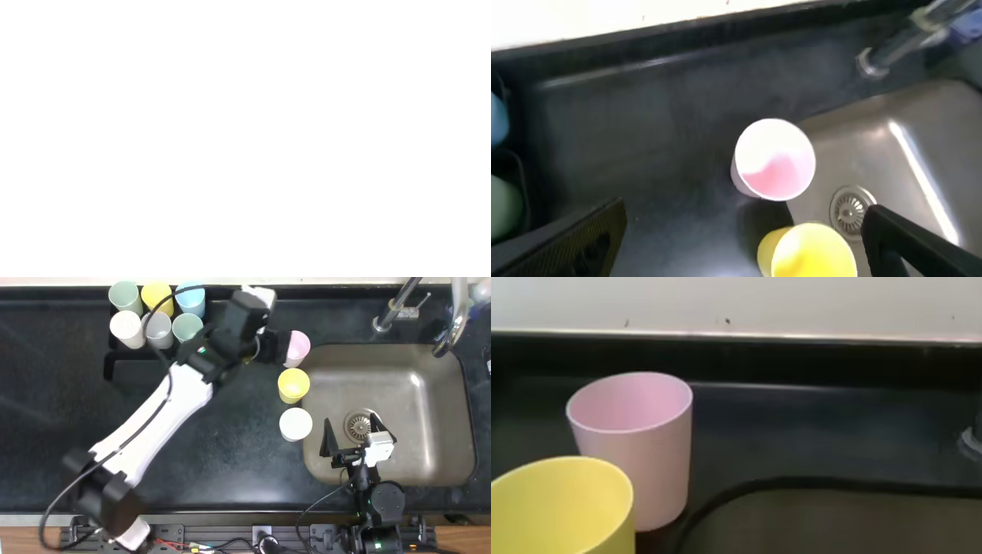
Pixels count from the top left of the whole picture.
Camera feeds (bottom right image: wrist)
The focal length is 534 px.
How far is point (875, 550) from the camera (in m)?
0.325
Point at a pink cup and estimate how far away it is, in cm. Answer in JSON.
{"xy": [634, 447], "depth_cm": 29.9}
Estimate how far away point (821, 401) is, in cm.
47.5
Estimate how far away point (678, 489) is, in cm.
33.4
